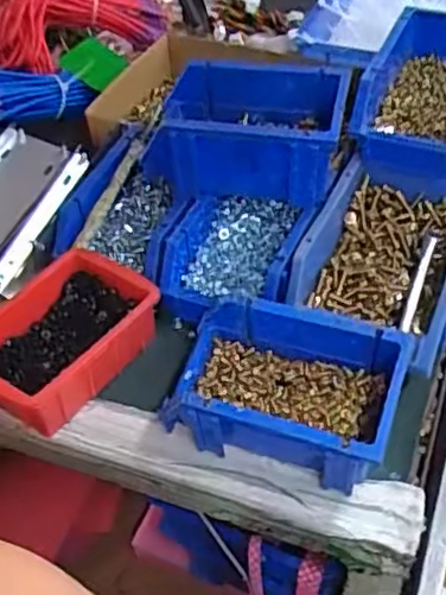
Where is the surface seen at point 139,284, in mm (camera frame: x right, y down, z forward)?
(-68, -10, 573)

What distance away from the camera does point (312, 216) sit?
0.57m

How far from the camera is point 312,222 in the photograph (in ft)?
1.86

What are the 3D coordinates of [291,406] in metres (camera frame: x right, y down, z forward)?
(0.050, 0.079, 0.507)

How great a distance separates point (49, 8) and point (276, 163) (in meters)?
0.40

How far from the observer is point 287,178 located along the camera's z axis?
57.3 cm

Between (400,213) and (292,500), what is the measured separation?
0.897ft

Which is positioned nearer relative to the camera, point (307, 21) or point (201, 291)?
point (201, 291)

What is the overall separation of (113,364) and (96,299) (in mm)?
75

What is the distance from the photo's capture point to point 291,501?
19.24 inches

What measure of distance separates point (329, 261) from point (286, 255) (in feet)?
0.18

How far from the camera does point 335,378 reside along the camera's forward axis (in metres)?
0.52

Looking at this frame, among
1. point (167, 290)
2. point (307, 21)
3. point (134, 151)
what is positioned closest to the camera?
point (167, 290)

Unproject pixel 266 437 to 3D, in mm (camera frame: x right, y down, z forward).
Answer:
(32, 102, 507)

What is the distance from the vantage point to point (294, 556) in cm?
62.8

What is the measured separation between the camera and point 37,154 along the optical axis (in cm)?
71.6

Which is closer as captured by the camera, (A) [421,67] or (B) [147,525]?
(A) [421,67]

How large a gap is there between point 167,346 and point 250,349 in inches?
3.72

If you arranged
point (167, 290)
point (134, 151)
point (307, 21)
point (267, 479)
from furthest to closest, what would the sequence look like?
1. point (307, 21)
2. point (134, 151)
3. point (167, 290)
4. point (267, 479)

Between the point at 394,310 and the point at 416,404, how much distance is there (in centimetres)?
7.6

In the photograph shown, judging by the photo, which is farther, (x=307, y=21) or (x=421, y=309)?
(x=307, y=21)

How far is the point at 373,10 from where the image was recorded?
888 millimetres

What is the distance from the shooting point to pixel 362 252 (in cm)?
60.0
